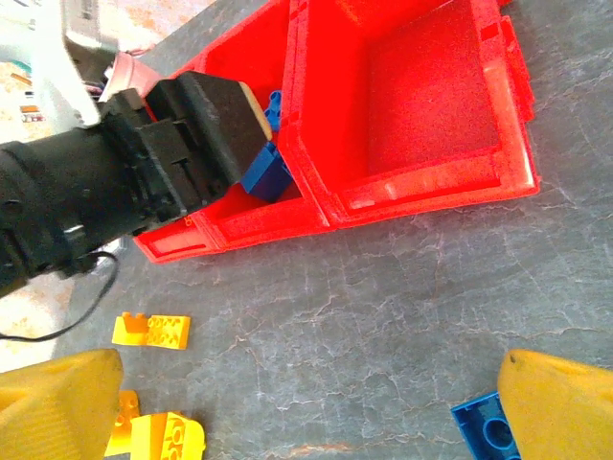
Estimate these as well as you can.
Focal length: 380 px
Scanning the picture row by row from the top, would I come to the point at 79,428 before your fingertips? no
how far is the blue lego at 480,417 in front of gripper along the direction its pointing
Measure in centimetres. 5.3
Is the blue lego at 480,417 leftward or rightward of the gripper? right
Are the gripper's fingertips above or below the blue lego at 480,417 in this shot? above
